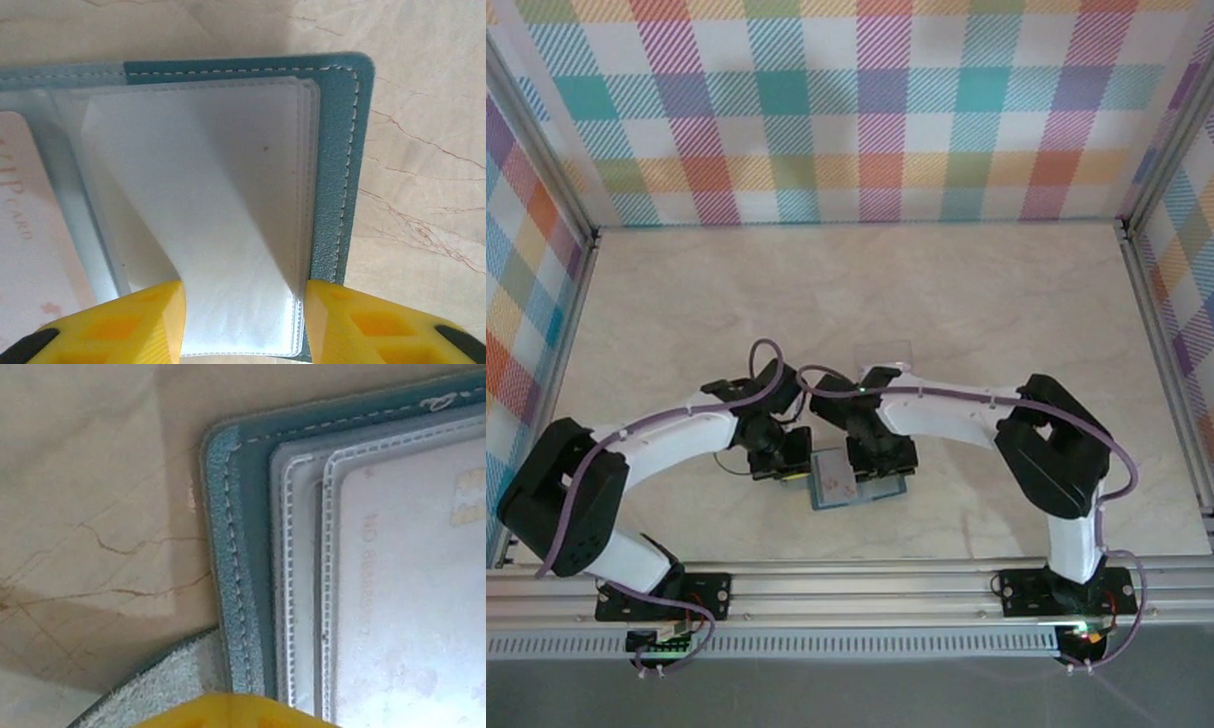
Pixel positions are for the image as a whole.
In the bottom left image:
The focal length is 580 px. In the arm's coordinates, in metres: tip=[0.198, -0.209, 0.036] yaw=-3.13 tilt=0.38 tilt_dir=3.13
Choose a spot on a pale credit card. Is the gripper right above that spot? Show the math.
Pale credit card: at (448, 578)
Where the gripper would land: (189, 647)
Error right in the picture ≈ 0.051 m
Error up in the picture ≈ 0.009 m
Picture right, in the arm's axes = (cos(yaw), sin(yaw)) = (cos(-3.13), sin(-3.13)) = (-1.000, -0.012)
Picture up, in the arm's axes = (-sin(yaw), cos(yaw)) = (0.012, -1.000)
Move = error right × picture right + error up × picture up = 0.051 × (-1.000, -0.012) + 0.009 × (0.012, -1.000) = (-0.051, -0.010) m
Goal = tip + move = (0.198, -0.209) + (-0.051, -0.010) = (0.147, -0.219) m
Distance to move = √((-0.051)² + (-0.010)²) = 0.052 m
Lined up (within 0.02 m)? 0.052 ≥ 0.02, so no
